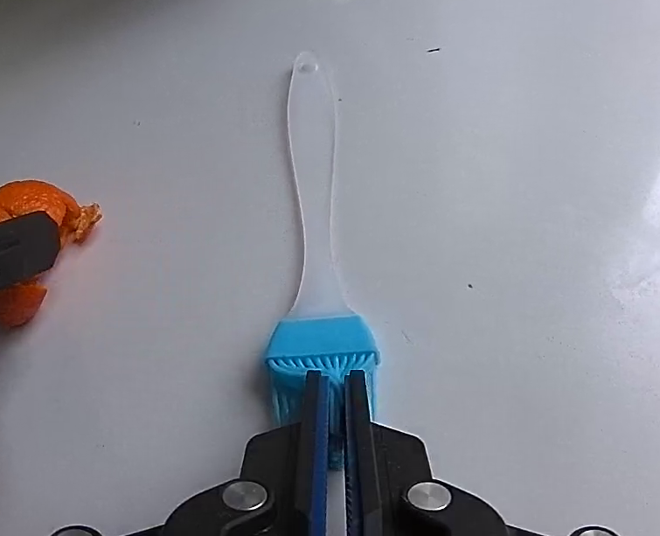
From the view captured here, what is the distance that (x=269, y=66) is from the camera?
0.702ft

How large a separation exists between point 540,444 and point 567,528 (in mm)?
22

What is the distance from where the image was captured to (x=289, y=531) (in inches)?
2.94

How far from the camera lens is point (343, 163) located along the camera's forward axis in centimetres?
17.6

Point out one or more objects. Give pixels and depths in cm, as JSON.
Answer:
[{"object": "basting brush", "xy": [316, 230], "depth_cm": 16.3}]

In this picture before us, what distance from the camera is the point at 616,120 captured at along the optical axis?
6.60 inches

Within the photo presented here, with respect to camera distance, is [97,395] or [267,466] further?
[97,395]

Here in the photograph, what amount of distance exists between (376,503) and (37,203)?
143 mm

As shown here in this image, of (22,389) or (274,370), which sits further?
(22,389)

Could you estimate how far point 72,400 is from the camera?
0.145 meters

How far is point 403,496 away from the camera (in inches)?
3.03

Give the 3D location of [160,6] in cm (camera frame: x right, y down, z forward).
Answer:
(-9.7, -14.9, 26.9)

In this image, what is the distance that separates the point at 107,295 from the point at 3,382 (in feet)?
0.157

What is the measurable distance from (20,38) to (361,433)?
349 millimetres

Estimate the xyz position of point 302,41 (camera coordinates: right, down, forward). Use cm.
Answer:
(-1.2, -9.9, 22.0)

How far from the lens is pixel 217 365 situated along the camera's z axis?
0.144 metres

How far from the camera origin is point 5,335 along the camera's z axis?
0.162 m

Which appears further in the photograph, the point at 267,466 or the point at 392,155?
the point at 392,155
